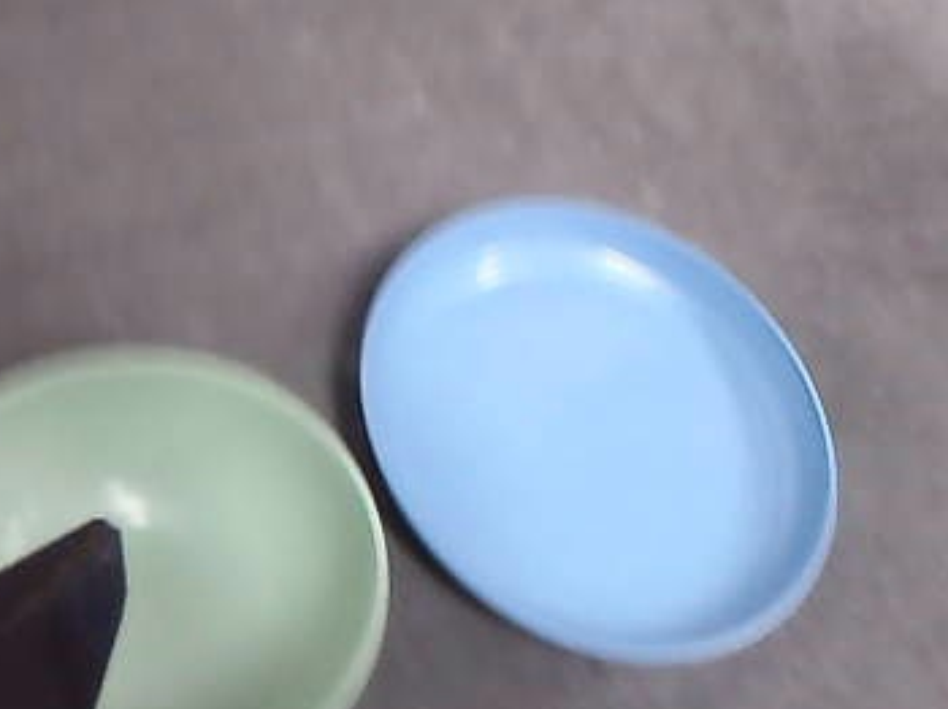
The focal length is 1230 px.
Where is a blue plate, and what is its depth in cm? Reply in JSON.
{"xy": [597, 420], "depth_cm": 49.1}
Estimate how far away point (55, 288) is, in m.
0.441
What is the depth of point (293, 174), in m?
0.516
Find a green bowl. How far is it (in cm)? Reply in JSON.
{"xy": [234, 496], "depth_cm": 40.2}
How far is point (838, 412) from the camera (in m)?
0.559
